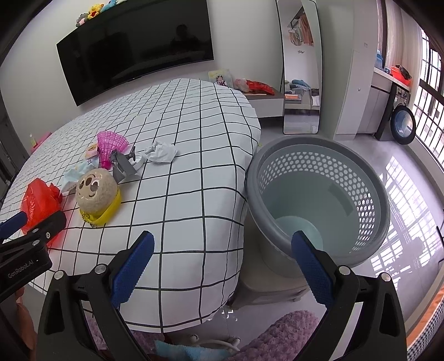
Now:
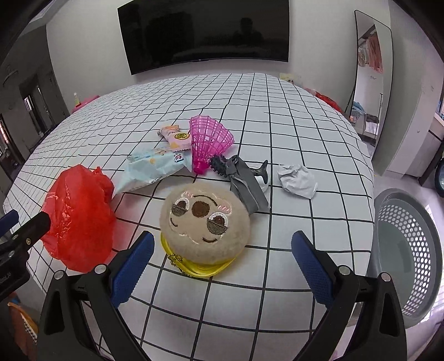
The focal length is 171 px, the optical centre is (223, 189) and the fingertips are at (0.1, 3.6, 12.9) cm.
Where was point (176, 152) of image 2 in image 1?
[88, 158]
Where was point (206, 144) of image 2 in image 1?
[106, 149]
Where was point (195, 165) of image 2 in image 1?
[102, 164]
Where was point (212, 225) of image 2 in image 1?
[92, 187]
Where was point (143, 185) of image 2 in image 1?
[74, 184]
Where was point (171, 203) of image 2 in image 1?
[79, 184]
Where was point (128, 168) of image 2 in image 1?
[65, 176]
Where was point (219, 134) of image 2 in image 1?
[114, 140]
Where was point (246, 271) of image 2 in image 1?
[121, 217]
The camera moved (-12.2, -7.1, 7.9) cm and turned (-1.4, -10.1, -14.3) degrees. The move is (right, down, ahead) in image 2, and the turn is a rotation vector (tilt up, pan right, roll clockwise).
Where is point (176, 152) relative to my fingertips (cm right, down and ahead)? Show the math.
In image 1: (88, 158)
Lens distortion: too large to triangulate
Estimated depth ~ 19.0 cm
Right of the camera ~ -5.5 cm
Down from the camera ~ -4.3 cm
From the fingertips = (right, down, depth) - fingertips = (-5.5, -4.3, 19.0) - (0.1, 3.6, 12.9) = (-5.6, -7.9, 6.1) cm
Between the fingers? no
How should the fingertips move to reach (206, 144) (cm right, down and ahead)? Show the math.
In image 1: (106, 149)
Lens distortion: too large to triangulate
Estimated depth ~ 20.8 cm
Right of the camera ~ -2.1 cm
Down from the camera ~ -5.7 cm
From the fingertips = (right, down, depth) - fingertips = (-2.1, -5.7, 20.8) - (0.1, 3.6, 12.9) = (-2.2, -9.3, 7.9) cm
Between the fingers? no
